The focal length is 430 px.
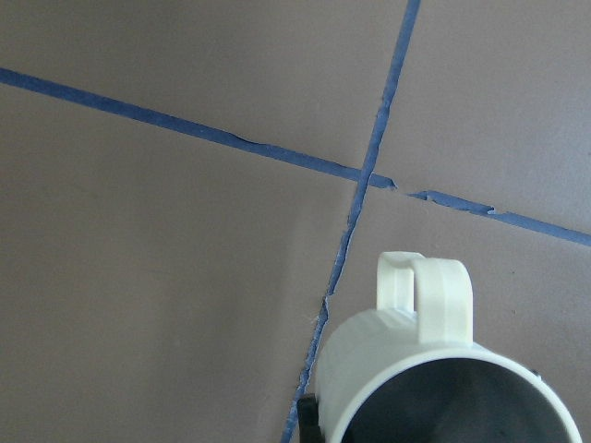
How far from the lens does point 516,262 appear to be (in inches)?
15.49

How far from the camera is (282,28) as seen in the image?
0.320 meters

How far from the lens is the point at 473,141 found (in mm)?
364

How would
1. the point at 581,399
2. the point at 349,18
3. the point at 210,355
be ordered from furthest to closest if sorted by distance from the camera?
the point at 581,399 → the point at 210,355 → the point at 349,18

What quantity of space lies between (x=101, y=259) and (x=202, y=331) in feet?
0.320

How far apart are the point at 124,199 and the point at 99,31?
11.9cm

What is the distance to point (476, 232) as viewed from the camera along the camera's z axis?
14.97 inches

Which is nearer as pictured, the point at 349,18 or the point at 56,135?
the point at 56,135

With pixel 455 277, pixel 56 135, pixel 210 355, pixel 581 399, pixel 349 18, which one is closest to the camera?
pixel 455 277

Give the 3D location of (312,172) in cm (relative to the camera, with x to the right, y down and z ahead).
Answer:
(1.3, -4.2, 34.4)

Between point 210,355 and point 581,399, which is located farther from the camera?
point 581,399

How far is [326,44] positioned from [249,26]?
5.9cm

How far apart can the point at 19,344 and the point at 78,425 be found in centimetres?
8.1

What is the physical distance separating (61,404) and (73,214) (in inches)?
6.06

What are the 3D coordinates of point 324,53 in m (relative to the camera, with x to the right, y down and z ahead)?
(0.022, -0.131, 0.329)

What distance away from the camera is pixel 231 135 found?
0.328 metres

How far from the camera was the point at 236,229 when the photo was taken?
0.341 metres

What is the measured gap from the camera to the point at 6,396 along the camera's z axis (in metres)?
0.332

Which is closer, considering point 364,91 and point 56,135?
point 56,135

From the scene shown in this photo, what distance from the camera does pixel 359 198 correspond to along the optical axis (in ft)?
1.166

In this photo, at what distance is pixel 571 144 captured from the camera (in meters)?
0.381

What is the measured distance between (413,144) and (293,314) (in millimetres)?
173

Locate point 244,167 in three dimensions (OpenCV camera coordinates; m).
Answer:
(-0.040, -0.044, 0.334)
